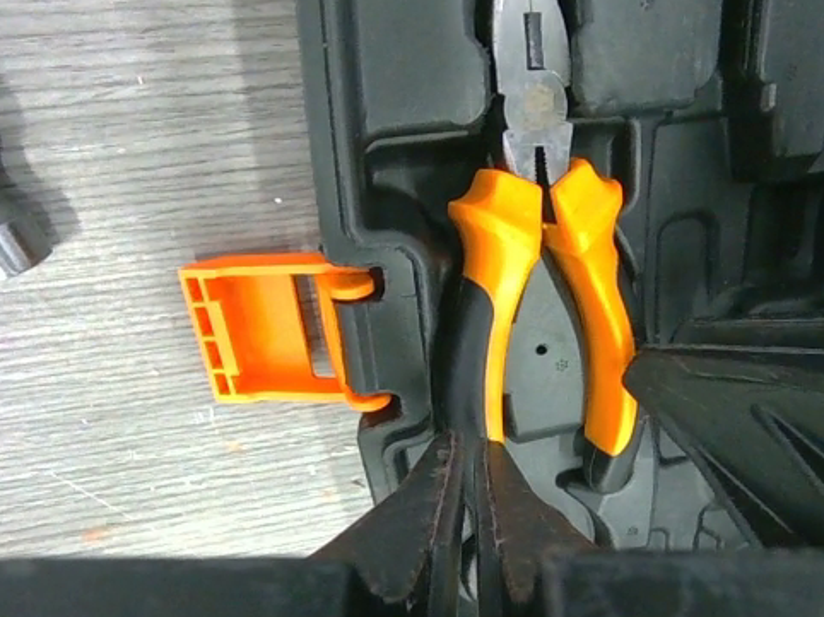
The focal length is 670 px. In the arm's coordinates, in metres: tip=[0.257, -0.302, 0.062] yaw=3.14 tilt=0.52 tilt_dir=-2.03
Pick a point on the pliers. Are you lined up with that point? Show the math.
Pliers: at (503, 219)
Spot straight below the gripper: (456, 428)
Offset right in the image: about 0.011 m
Offset up in the image: about 0.048 m
Image right, in the arm's axes = (cos(yaw), sin(yaw)) = (cos(3.14), sin(3.14)) = (-1.000, 0.002)
Image up, in the arm's axes = (-sin(yaw), cos(yaw)) = (-0.002, -1.000)
Move = offset right * image right + offset up * image up = 0.011 * (-1.000, 0.002) + 0.048 * (-0.002, -1.000) = (-0.011, -0.048) m
New position = tip + move = (0.257, -0.302) + (-0.011, -0.048) = (0.246, -0.350) m
Length of the move = sqrt((-0.011)^2 + (-0.048)^2) = 0.049 m
Lined up (within 0.02 m)? 0.049 >= 0.02, so no
